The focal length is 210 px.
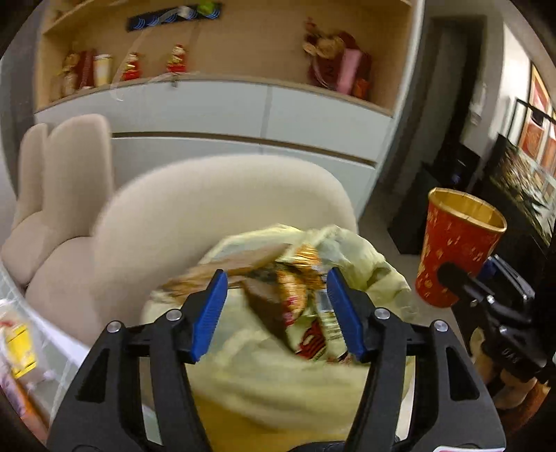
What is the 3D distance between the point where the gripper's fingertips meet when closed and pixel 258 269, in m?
0.034

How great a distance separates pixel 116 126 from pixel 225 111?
17.28 inches

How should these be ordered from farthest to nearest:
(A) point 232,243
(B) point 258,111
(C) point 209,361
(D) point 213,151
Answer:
(D) point 213,151 → (B) point 258,111 → (A) point 232,243 → (C) point 209,361

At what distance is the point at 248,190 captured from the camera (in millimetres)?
232

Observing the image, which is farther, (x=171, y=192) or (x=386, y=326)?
(x=171, y=192)

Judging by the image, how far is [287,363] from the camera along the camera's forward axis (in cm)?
10.3

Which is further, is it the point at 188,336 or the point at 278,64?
the point at 278,64

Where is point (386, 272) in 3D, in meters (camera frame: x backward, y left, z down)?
(-0.212, -0.124, 0.057)

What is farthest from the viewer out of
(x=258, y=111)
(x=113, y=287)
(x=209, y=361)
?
(x=258, y=111)

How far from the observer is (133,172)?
68.9 cm

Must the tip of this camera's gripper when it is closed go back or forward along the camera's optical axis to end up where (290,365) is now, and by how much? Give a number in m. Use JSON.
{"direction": "back", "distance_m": 0.029}

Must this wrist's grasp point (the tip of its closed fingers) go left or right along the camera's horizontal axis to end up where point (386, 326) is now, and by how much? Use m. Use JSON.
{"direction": "right", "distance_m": 0.040}

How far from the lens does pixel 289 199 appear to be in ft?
0.849

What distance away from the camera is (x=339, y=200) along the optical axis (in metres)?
0.292

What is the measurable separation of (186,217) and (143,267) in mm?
67

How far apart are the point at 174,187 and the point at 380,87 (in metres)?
0.815

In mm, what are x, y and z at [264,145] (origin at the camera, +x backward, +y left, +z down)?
(-658, 36, -245)

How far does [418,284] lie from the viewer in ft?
0.474

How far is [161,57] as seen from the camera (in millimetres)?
629

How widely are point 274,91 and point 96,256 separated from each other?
1.978 feet

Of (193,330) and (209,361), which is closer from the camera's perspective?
(193,330)

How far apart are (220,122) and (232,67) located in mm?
347

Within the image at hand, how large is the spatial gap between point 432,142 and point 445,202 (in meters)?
2.593

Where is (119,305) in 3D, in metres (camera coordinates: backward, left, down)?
(-0.158, 0.156, 0.084)

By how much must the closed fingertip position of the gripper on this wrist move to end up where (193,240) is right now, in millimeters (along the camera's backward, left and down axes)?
(-75, 84, -16)

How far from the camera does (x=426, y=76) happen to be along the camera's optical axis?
1.415 metres

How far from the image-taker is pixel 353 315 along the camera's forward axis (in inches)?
3.00
